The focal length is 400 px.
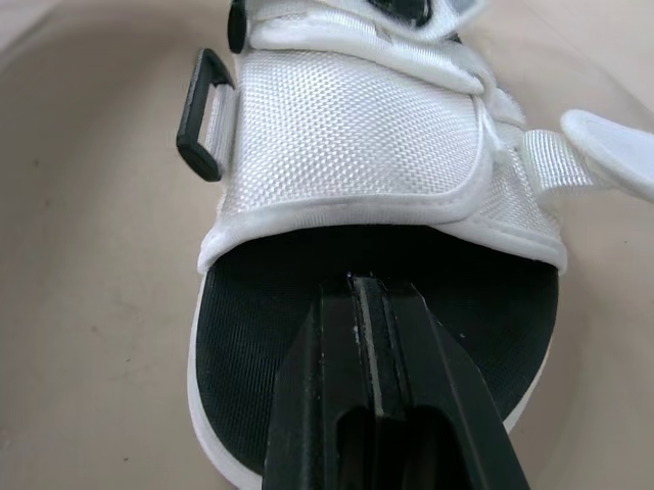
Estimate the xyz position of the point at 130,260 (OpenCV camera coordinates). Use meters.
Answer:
(-0.072, 0.005, 0.146)

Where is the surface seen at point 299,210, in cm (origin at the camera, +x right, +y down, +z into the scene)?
(-0.6, -0.8, 8.6)

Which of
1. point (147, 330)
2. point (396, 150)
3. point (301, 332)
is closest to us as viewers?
point (301, 332)

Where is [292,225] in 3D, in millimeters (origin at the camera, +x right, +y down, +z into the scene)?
(-8, -5, 88)

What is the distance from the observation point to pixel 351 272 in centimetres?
10.2

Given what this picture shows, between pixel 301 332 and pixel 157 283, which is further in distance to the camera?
pixel 157 283

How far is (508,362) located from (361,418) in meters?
0.060

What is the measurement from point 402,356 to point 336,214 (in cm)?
3.6

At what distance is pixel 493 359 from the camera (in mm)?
98

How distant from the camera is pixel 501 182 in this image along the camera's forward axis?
0.366 ft

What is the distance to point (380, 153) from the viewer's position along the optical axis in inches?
3.73

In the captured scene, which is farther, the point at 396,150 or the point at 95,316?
the point at 95,316

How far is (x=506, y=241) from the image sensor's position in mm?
103

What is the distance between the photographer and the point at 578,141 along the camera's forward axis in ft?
0.363

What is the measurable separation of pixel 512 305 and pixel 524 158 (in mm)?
45

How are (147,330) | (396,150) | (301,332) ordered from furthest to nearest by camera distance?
(147,330), (396,150), (301,332)

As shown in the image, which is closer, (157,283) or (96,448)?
(96,448)

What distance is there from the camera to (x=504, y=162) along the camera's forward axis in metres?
0.116

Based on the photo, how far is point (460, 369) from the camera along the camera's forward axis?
0.063 m

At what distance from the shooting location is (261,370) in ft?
0.291

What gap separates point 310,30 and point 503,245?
3.03 inches

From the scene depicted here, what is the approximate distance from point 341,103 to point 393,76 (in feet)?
0.076

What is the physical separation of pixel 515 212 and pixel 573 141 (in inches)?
1.12
